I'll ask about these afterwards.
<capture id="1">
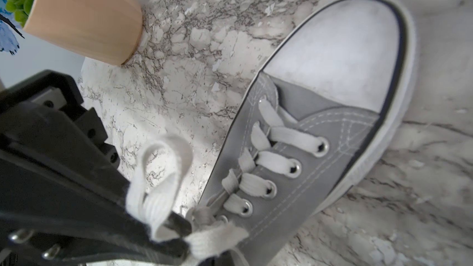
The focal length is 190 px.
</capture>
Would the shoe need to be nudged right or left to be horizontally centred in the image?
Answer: left
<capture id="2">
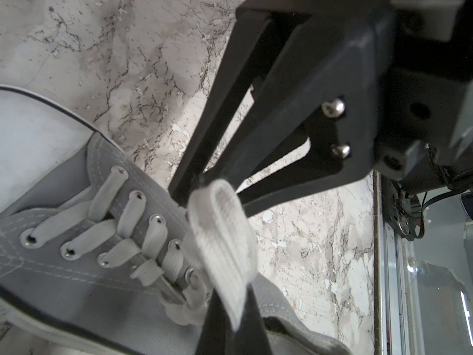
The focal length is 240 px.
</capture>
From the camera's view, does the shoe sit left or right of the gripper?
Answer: left
